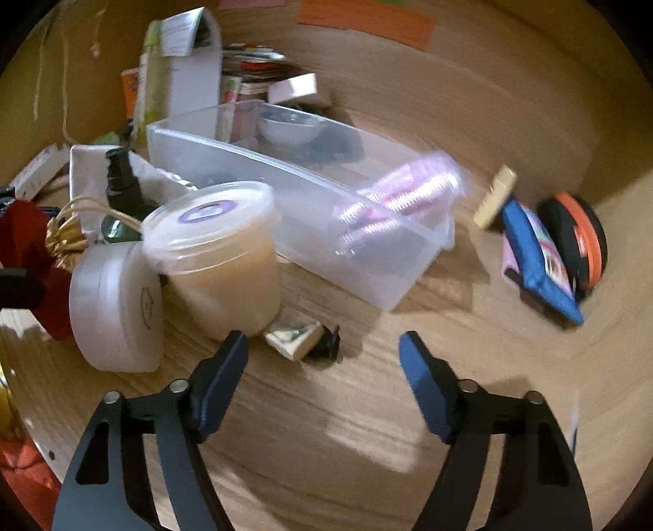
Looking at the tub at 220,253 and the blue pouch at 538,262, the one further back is the blue pouch.
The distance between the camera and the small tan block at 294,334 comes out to 0.127 m.
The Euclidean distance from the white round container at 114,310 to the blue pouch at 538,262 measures 0.325 m.
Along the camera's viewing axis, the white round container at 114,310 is 0.072 m out.
